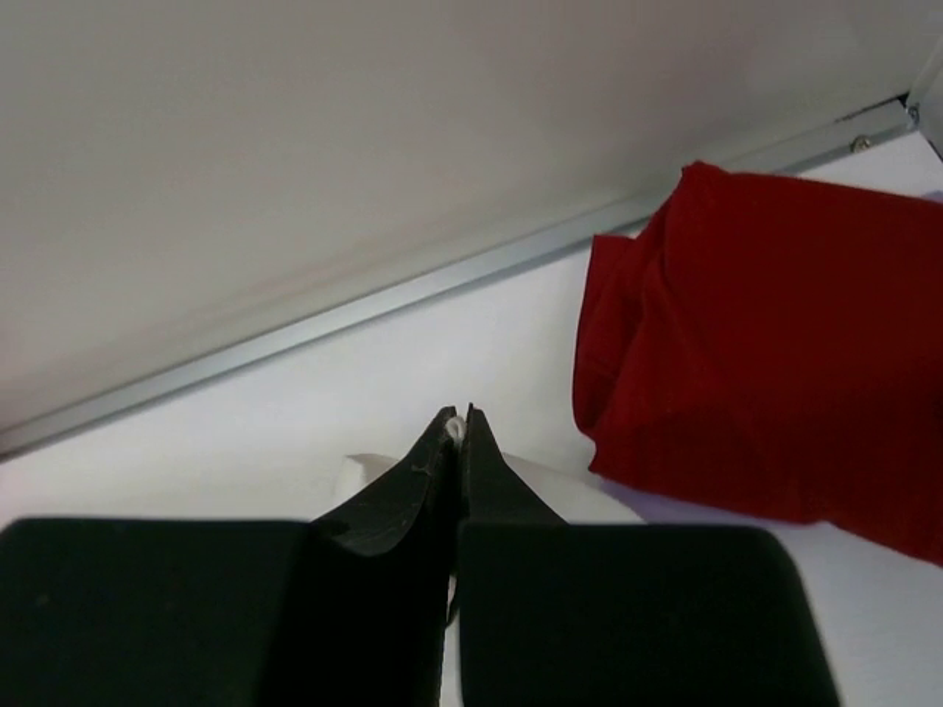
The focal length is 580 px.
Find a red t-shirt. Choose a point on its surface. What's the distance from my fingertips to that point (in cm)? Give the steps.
Where the fingertips would meet: pixel (461, 423), depth ≈ 14.9 cm
Red t-shirt: pixel (766, 339), depth ≈ 31.8 cm
Ahead = object depth - fingertip depth = 31.8 - 14.9 = 16.9 cm
Right of the fingertips ≈ 16.2 cm
Down from the fingertips ≈ -2.4 cm
Straight-line distance = √(ahead² + right² + down²) = √(16.9² + 16.2² + (-2.4)²) = 23.5 cm
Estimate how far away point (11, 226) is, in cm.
32.5
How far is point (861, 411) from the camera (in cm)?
30.1
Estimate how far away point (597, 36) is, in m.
0.31
